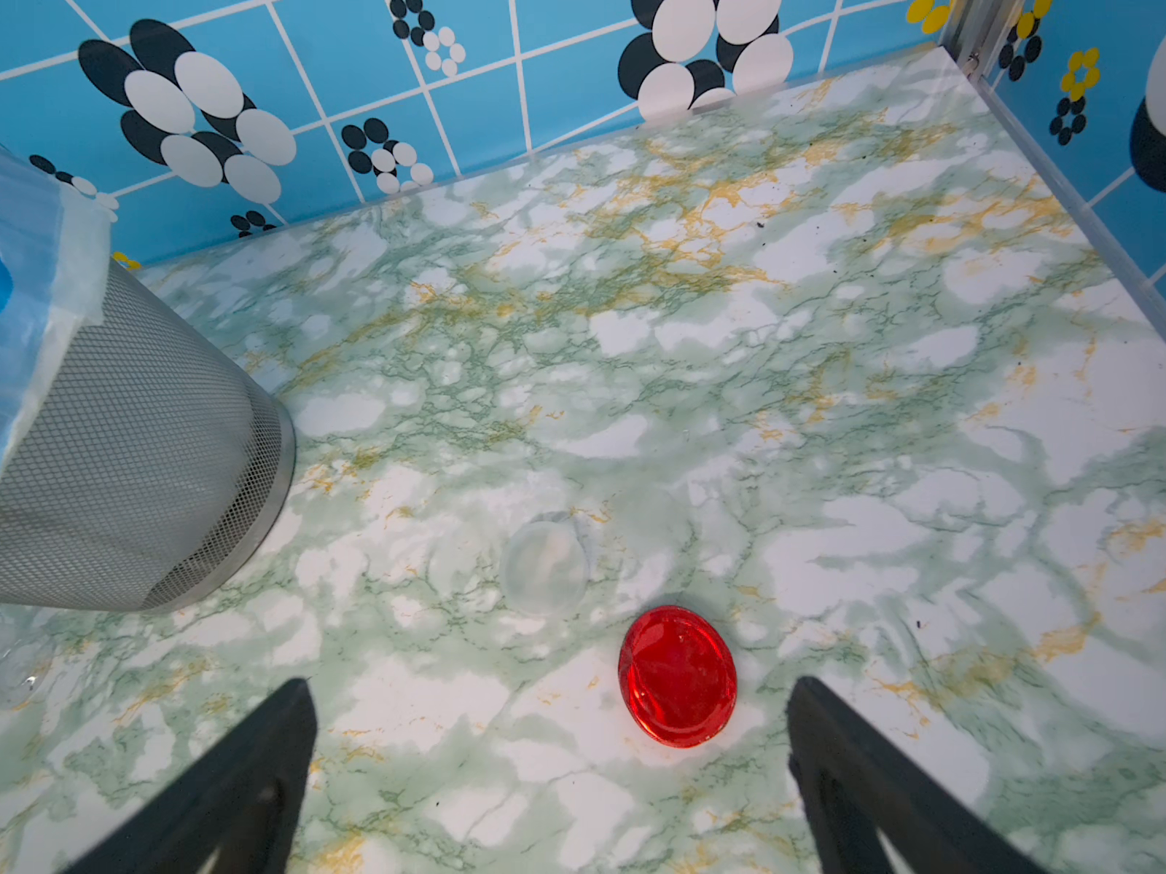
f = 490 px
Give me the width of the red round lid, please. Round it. 6 centimetres
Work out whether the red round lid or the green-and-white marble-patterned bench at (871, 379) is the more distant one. the green-and-white marble-patterned bench
